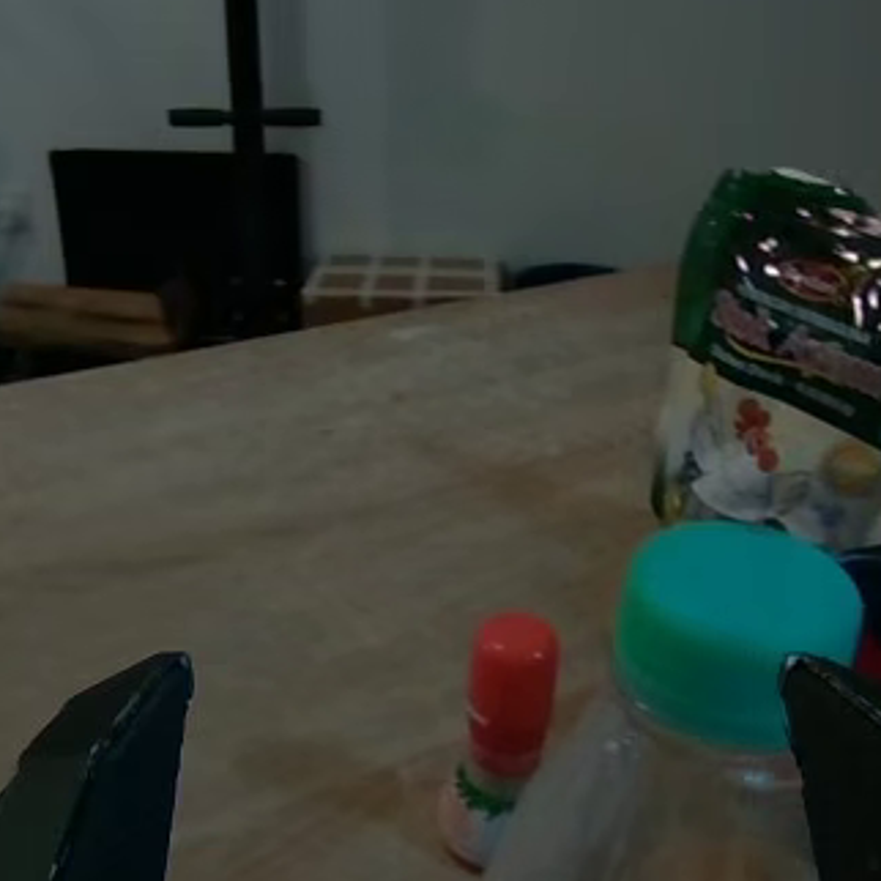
If I poke the green cap at [726, 597] on its right side, will it slide toward the centre of the photo?
A: no
B: yes
B
Say someone nudges the green cap at [726, 597] straight away from the middle of the picture. Would it slide left or right?
A: right
B: left
A
Making a collage where they overlap and the real depth order is kept, which of the green cap at [726, 597] or the bottle at [515, 660] goes in front?
A: the bottle
B: the green cap
B
Suppose scene points in front of the lens get negative z values. Which object's z is the maximum of the two, the bottle at [515, 660] or the green cap at [726, 597]?
A: the bottle
B: the green cap
B
